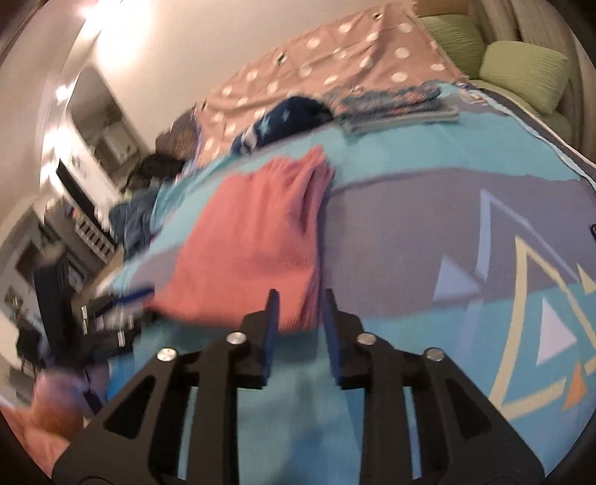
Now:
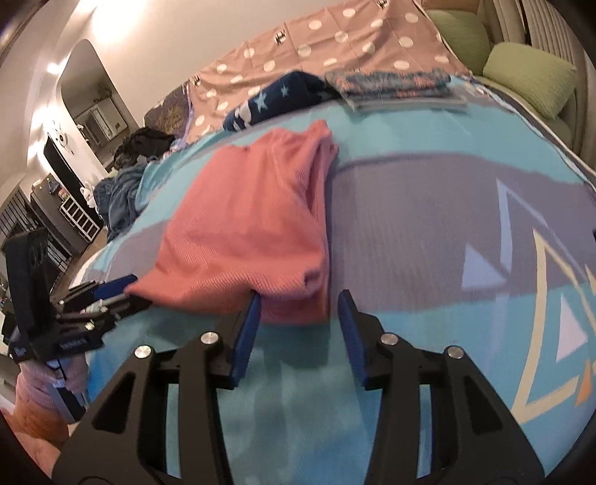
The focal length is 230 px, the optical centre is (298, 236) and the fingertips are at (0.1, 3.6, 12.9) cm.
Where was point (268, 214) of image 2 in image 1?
[268, 237]
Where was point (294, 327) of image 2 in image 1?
[287, 337]
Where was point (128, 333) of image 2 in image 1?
[148, 343]
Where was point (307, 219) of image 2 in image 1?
[301, 241]
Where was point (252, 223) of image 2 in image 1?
[255, 246]
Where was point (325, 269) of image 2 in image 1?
[315, 284]
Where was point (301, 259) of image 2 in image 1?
[295, 277]
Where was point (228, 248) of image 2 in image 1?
[234, 268]
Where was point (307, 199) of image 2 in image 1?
[301, 223]
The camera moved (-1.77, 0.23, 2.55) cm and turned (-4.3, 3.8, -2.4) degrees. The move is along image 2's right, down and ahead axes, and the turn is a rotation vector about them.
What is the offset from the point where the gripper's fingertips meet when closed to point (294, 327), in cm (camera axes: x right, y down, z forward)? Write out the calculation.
Match in image 1: (287, 337)
Lens distortion: small
Without the rotation = (287, 337) rotated by (4.3, -3.8, 2.4) degrees = (268, 317)
Shift in x = 268 − 294 = -26 px
Pixels from centre = 268 − 298 = -30 px
Depth = (focal length × move right − pixels from centre × move ahead) / shift = (230 × (-1.77) − (-30) × 2.55) / (-26) = (-407.1 − (-76.5)) / (-26) = -330.6 / (-26) = 12.7 cm
Right of the camera ≈ -0.3 cm
Down from the camera ≈ 5.3 cm
Offset = (right, down, depth) − fingertips = (-0.3, 5.3, 12.7) − (0.1, 3.6, 12.9) = (-0.4, 1.7, -0.2) cm
Between the fingers? maybe
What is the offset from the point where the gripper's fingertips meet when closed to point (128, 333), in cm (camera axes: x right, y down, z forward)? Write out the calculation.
Match in image 1: (148, 343)
Lens distortion: too large to triangulate
Depth ≈ 18.1 cm
Right of the camera ≈ -18.5 cm
Down from the camera ≈ 10.5 cm
Offset = (right, down, depth) − fingertips = (-18.5, 10.5, 18.1) − (0.1, 3.6, 12.9) = (-18.6, 6.9, 5.2) cm
Between the fingers? no
